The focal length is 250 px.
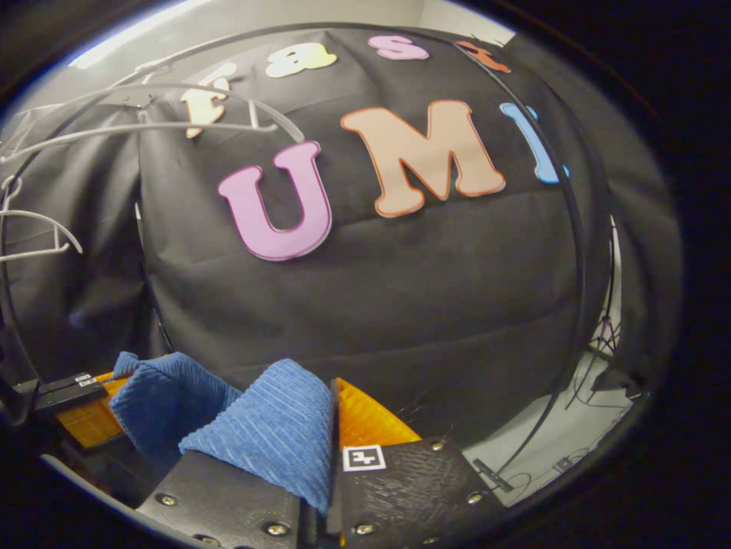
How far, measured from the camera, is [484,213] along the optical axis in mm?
520

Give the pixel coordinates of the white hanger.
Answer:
(137, 126)

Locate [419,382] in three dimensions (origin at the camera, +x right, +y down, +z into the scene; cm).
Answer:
(15.8, 32.3, 59.1)

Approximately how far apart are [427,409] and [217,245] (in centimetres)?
79.9

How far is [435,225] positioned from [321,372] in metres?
0.503

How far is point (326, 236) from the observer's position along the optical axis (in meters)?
0.544

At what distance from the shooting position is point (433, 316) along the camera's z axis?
1.839ft

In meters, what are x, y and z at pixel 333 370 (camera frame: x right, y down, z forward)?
(-0.077, 0.287, 0.592)

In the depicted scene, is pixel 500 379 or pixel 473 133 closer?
pixel 473 133

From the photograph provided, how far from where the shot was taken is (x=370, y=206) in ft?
1.724

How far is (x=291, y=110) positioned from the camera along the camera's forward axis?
48.9 centimetres

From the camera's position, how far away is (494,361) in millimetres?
579

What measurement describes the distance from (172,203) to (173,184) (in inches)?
3.07

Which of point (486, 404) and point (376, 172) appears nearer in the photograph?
point (376, 172)

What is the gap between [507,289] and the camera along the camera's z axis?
0.543 m

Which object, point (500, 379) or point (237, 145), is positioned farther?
point (500, 379)

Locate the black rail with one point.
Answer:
(365, 24)

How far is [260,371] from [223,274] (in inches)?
12.90

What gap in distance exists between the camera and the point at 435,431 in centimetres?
63.2
